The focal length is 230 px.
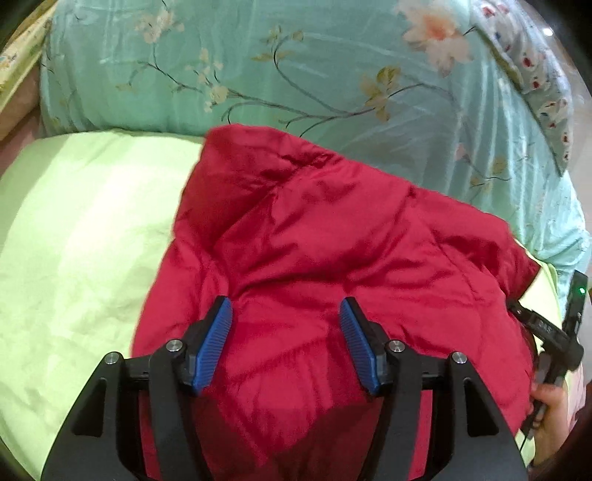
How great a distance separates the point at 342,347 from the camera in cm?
10.4

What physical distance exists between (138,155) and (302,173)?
0.212m

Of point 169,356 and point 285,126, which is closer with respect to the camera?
point 169,356

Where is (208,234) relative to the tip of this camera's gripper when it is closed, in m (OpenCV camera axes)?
(-0.046, -0.040, 0.001)

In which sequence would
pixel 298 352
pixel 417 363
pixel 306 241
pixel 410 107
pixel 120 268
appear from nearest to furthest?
1. pixel 417 363
2. pixel 298 352
3. pixel 306 241
4. pixel 120 268
5. pixel 410 107

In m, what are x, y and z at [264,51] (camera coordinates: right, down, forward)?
(-0.021, -0.190, 0.170)

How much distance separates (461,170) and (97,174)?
49.5 cm

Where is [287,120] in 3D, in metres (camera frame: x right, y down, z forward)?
(0.002, -0.137, 0.233)

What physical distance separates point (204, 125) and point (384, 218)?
231mm

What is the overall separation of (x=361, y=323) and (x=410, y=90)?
252mm

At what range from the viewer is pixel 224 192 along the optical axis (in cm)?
12.4

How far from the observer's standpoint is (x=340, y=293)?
4.90 inches

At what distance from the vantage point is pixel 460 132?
0.707ft

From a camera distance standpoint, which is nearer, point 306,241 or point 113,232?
point 306,241

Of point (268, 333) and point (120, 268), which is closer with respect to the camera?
point (268, 333)

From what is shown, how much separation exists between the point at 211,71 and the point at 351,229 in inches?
8.58

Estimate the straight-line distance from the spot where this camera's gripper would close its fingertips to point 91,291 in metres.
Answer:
0.162

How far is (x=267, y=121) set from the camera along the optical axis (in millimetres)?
235

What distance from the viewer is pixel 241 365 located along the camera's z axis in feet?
0.313

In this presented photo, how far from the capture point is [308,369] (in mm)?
96

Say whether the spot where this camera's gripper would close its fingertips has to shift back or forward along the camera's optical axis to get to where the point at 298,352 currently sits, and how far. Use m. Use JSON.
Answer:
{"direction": "back", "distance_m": 0.029}

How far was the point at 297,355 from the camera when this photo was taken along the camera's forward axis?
0.330 ft

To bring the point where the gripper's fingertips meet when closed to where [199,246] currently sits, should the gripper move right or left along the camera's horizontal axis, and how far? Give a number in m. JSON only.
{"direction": "left", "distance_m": 0.052}

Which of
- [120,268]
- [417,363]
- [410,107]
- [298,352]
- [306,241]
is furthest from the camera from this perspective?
[410,107]

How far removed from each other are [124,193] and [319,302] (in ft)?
0.693

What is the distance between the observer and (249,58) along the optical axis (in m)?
0.175

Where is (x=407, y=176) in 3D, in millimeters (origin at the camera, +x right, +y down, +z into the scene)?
(172, -93, 282)
